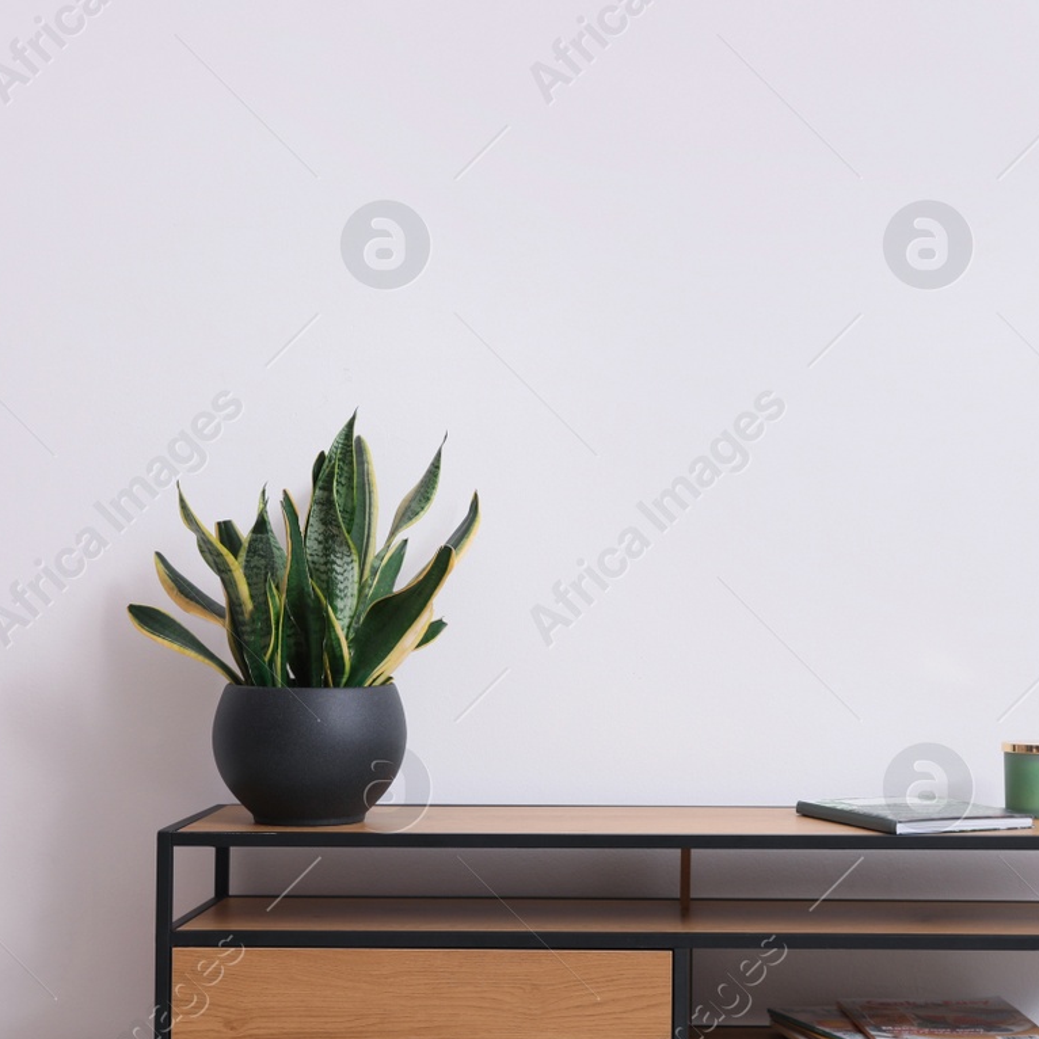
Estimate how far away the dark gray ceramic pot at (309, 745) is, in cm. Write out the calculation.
Edge pixels: (213, 753), (405, 753)
True span ≈ 25.2 cm
Apparent span = 405 - 213 = 192 px
Focal length ≈ 1450 px
Depth = focal length × true span / apparent span = 1450 × 25.2 / 192 = 190.3 cm
